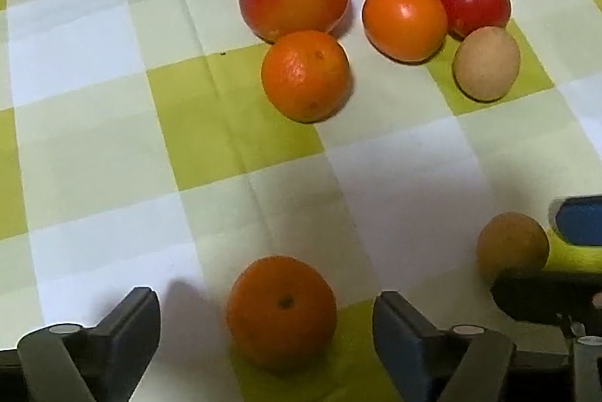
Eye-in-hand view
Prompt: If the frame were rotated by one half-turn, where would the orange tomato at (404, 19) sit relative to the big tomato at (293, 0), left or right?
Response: left

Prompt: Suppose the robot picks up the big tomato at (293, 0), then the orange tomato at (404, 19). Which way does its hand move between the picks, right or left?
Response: right

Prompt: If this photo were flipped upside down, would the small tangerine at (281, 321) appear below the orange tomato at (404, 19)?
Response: no

